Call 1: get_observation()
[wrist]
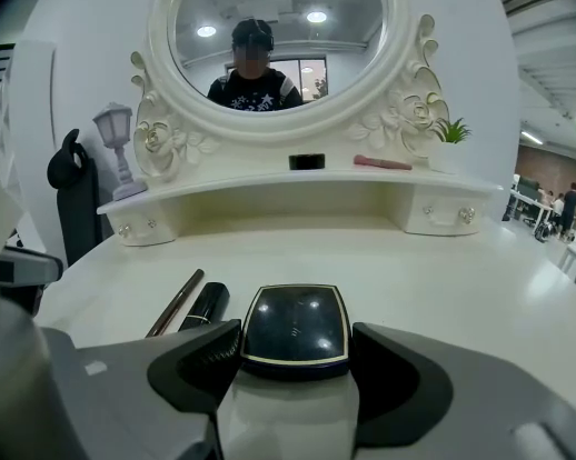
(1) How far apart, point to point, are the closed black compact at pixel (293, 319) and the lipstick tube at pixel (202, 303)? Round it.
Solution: Around 7 cm.
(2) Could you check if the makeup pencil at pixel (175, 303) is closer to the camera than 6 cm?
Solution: No.
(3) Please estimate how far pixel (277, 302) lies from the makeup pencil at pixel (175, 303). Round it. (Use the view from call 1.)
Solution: Around 11 cm.
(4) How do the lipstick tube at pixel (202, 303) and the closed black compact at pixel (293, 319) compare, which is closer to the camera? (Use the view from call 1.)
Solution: The closed black compact.
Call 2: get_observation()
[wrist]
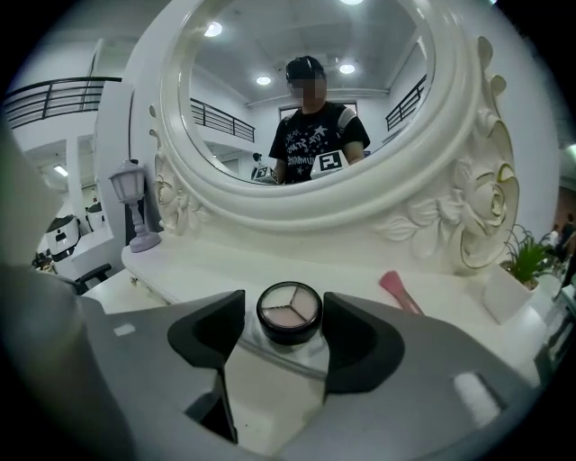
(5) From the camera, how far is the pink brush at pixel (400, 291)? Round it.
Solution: Around 10 cm.
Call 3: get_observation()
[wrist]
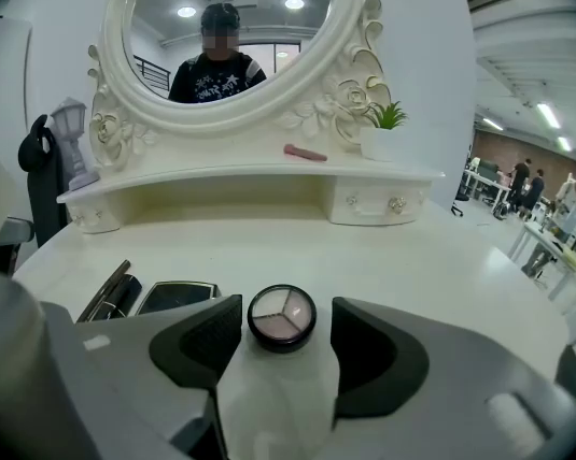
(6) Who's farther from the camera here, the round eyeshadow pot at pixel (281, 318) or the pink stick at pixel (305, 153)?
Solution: The pink stick.
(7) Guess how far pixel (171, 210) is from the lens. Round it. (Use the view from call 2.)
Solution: Around 23 cm.
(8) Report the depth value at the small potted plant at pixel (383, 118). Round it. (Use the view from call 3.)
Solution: Around 19 cm.
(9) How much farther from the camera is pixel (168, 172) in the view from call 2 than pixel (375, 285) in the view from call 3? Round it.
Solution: 8 cm.
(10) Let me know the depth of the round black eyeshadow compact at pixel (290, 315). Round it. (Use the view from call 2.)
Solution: Around 8 cm.
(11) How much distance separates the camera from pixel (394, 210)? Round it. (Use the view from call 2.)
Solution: Around 11 cm.
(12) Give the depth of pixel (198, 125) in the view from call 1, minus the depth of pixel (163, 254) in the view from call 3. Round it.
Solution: 9 cm.
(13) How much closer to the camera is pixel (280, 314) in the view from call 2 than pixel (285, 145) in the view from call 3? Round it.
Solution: 17 cm.
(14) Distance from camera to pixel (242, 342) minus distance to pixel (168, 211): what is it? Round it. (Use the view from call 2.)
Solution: Around -15 cm.
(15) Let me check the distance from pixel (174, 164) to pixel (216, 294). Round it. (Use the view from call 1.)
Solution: Around 32 cm.
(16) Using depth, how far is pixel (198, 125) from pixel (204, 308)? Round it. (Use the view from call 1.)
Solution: Around 31 cm.
